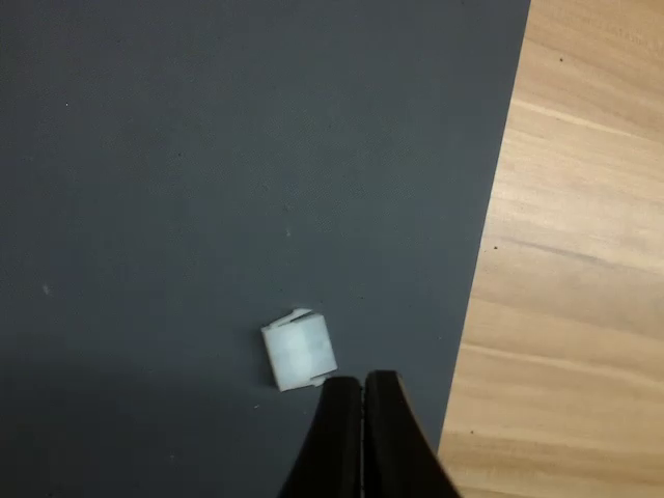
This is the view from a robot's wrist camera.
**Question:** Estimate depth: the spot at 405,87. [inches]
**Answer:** 10.4 inches

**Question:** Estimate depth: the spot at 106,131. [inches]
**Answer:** 9.2 inches

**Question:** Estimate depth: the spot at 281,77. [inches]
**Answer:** 9.9 inches

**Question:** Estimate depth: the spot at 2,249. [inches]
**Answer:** 8.8 inches

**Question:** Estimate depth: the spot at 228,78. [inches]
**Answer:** 9.7 inches

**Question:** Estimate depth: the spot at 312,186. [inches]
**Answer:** 10.0 inches

